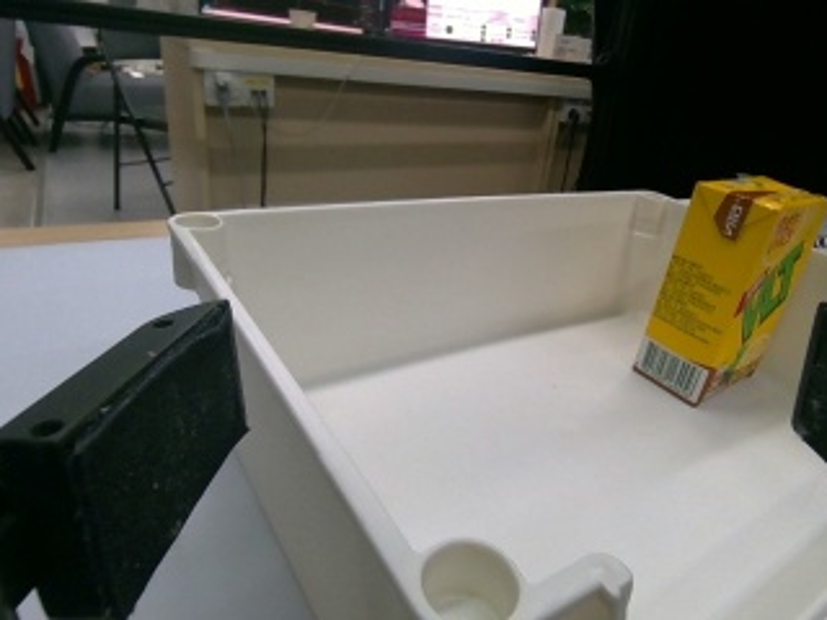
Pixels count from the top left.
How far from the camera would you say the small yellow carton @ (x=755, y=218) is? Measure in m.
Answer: 0.252 m
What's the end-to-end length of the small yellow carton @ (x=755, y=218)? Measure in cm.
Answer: 11.8 cm
